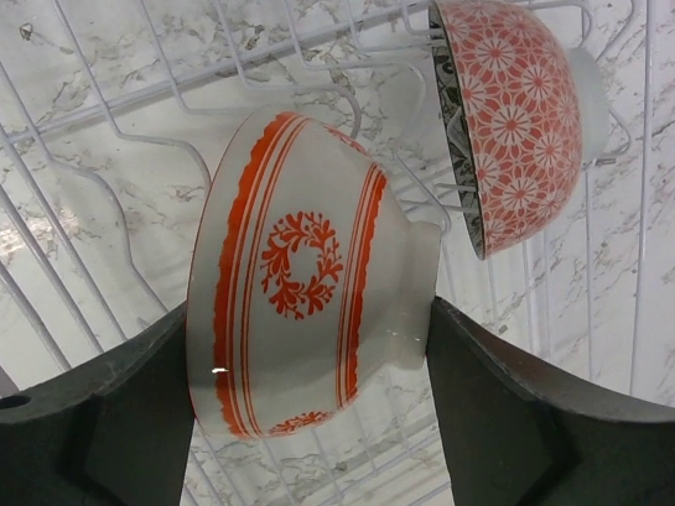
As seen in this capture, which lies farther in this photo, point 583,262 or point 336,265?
point 583,262

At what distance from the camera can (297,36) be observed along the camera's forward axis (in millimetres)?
244

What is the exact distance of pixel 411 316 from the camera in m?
0.14

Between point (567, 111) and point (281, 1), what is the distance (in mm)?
146

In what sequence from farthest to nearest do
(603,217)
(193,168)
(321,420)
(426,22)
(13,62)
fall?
(603,217), (426,22), (193,168), (13,62), (321,420)

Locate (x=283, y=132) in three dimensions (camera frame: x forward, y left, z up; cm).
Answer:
(13.1, 1.5, 3.3)

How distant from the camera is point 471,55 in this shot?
6.61 inches

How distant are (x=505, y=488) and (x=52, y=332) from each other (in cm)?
24.5

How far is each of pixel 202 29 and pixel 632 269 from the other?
0.40 m

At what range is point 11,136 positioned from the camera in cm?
20.8

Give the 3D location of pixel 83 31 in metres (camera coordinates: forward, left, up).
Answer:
(0.207, 0.113, 0.098)

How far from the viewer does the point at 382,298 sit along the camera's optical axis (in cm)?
13.5

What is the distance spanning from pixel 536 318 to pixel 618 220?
0.10 metres

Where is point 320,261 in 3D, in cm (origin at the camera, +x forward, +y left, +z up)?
(12.2, 0.4, -0.2)

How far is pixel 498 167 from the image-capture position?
0.17 metres

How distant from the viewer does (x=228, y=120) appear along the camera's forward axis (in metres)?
0.25

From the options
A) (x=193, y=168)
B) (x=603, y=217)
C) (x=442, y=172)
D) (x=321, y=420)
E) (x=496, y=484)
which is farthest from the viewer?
(x=603, y=217)

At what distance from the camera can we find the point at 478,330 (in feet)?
0.37

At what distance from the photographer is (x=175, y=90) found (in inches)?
9.05

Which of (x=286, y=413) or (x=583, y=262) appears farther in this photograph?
(x=583, y=262)

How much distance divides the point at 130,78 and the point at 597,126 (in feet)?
0.67

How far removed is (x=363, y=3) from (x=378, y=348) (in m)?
0.20
